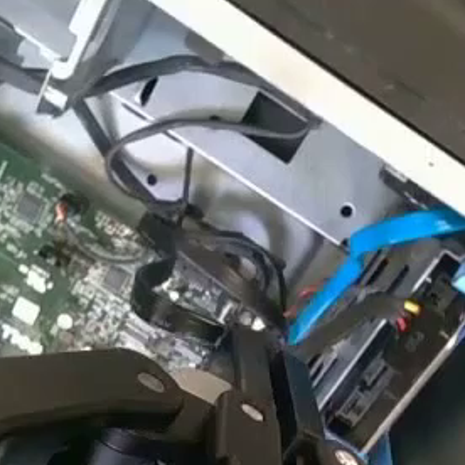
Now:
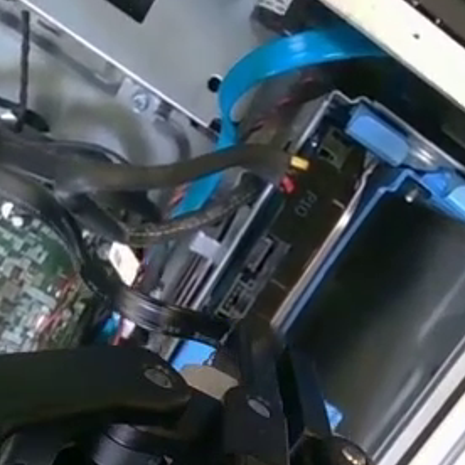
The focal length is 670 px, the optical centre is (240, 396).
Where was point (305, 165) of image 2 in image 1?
[416, 309]
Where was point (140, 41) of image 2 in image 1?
[286, 175]
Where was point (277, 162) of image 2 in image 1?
[392, 306]
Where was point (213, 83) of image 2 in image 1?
[345, 210]
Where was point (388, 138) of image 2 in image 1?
out of view
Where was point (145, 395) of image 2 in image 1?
on the gripper
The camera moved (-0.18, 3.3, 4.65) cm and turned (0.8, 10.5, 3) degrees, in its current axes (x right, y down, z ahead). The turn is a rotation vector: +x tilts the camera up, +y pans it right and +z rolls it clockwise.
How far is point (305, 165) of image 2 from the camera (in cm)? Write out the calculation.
Same point in image 1: (416, 309)
Lens distortion: small
Without the rotation = (416, 309) rotated by (-0.8, -10.5, -3) degrees = (285, 315)
Shift in y = 315 - 165 = 150 px
Pixels from centre = 315 - 396 = -81 px
Depth = (focal length · move down - pixels from centre · move ahead) / shift = (670 · 3.3 - (-81) · 4.65) / 150 = (2211 - (-376.65)) / 150 = 2587.65 / 150 = 17.3 cm
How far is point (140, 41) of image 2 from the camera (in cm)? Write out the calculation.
Same point in image 1: (286, 175)
Lens distortion: small
Without the rotation = (286, 175) rotated by (-0.8, -10.5, -3) degrees = (151, 185)
Shift in y = 185 - 41 = 144 px
Pixels from centre = 185 - 396 = -211 px
Depth = (focal length · move down - pixels from centre · move ahead) / shift = (670 · 3.3 - (-211) · 4.65) / 144 = (2211 - (-981.15)) / 144 = 3192.15 / 144 = 22.2 cm
